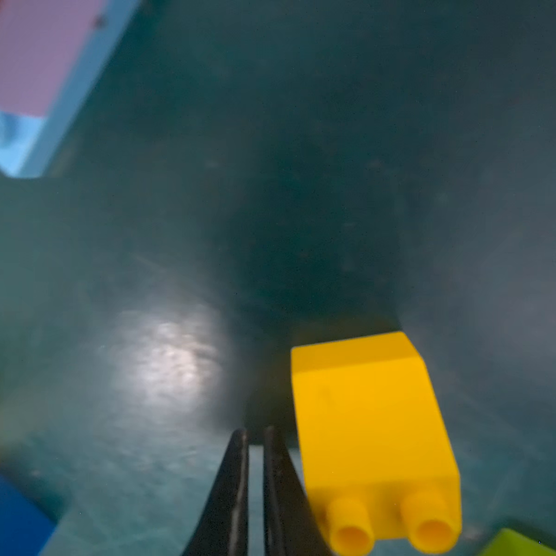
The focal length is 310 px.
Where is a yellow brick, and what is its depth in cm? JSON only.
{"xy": [381, 476], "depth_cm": 6.7}
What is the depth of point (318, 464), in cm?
7.1
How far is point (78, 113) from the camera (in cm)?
8.0
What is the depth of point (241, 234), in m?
0.084
